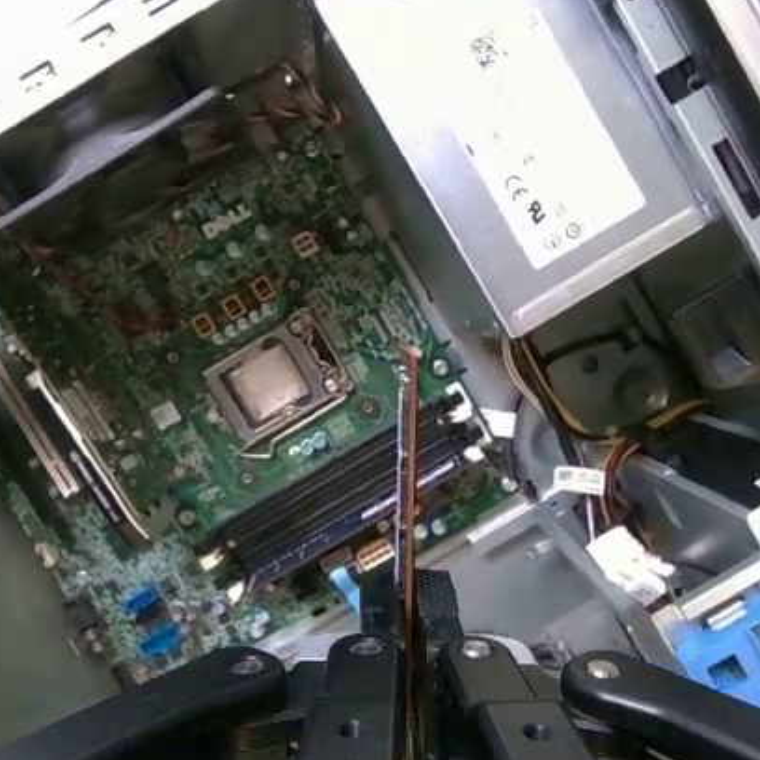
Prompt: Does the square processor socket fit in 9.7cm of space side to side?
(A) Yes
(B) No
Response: (A) Yes

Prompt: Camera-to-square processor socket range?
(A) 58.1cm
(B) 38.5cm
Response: (B) 38.5cm

